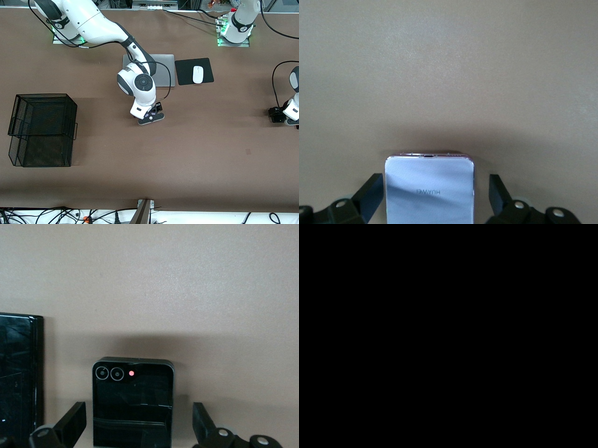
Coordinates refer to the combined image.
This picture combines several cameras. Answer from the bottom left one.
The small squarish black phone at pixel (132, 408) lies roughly 10 mm from the fingertips.
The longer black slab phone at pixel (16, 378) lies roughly 118 mm from the fingertips.
